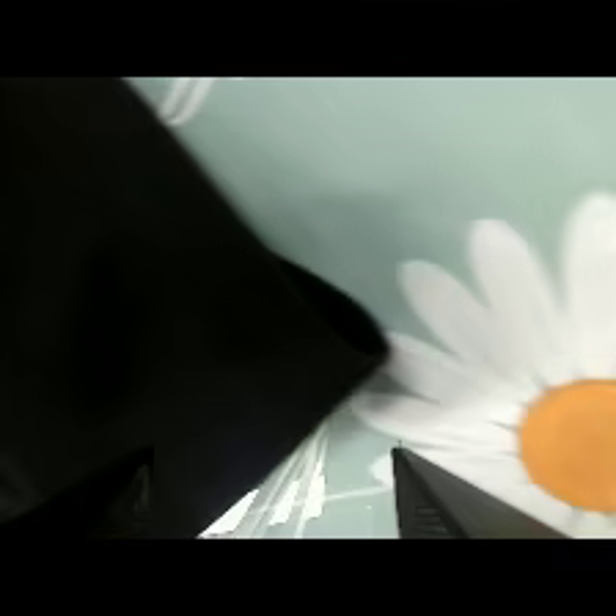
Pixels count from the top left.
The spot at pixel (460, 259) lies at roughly 6.3 in from the camera.
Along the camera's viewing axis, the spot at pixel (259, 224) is 7.0 in out.
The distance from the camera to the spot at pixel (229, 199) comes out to 7.0 in.
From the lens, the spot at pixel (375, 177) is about 6.2 in away.
